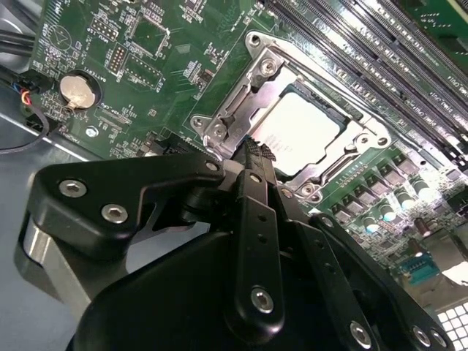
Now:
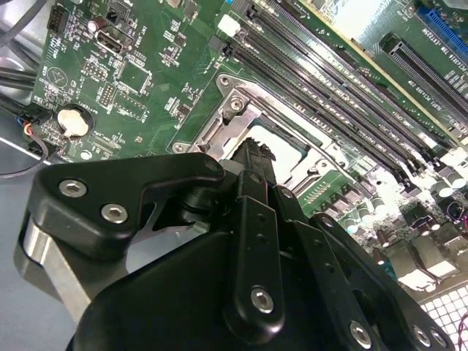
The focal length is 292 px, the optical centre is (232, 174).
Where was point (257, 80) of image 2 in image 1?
[293, 39]
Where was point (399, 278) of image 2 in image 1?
[443, 272]
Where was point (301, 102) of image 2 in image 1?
[343, 65]
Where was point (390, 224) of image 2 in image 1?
[431, 210]
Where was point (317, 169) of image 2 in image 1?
[356, 146]
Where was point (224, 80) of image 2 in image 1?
[253, 39]
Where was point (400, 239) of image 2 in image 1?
[440, 228]
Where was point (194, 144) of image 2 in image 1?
[215, 117]
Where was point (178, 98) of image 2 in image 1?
[199, 62]
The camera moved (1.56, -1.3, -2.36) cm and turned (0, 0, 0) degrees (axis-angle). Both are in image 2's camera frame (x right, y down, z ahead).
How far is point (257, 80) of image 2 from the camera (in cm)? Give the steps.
Match in image 1: (293, 39)
Lens distortion: small
With the camera's turn undone = (293, 39) rotated by (0, 0, 0) degrees = (293, 39)
Parallax in y = 39 − 80 = -41 px
Pixels from centre = 39 − 174 = -135 px
Depth = (focal length × move down − pixels from centre × move ahead) ÷ parallax = (292 × (-1.3) − (-135) × (-2.36)) ÷ (-41) = (-379.6 − 318.6) ÷ (-41) = -698.2 ÷ (-41) = 17.0 cm
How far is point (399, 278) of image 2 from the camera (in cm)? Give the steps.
Match in image 1: (443, 272)
Lens distortion: small
With the camera's turn undone = (443, 272) rotated by (0, 0, 0) degrees = (443, 272)
Parallax in x = 443 − 399 = 44 px
Pixels from centre = 443 − 232 = 211 px
Depth = (focal length × move right − pixels from centre × move ahead) ÷ parallax = (292 × 1.56 − 211 × (-2.36)) ÷ 44 = (455.52 − (-497.96)) ÷ 44 = 953.48 ÷ 44 = 21.7 cm
